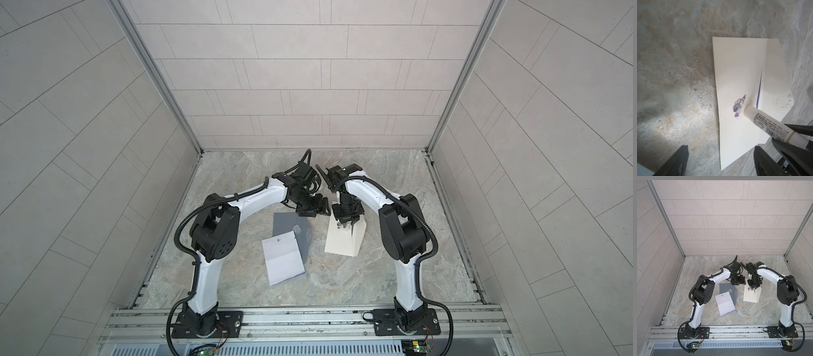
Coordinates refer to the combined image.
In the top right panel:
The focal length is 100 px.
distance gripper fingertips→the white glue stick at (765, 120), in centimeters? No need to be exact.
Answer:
9 centimeters
